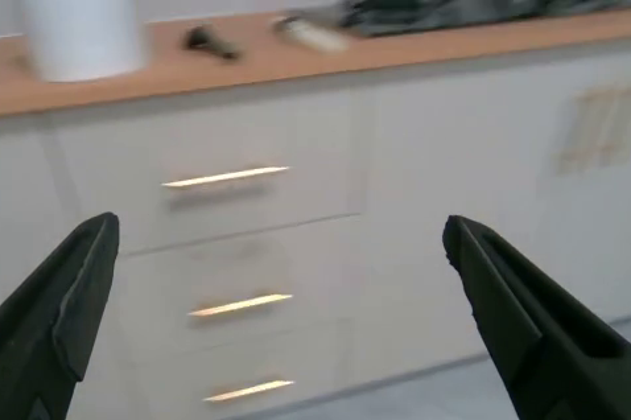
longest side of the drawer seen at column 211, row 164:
0.363m.
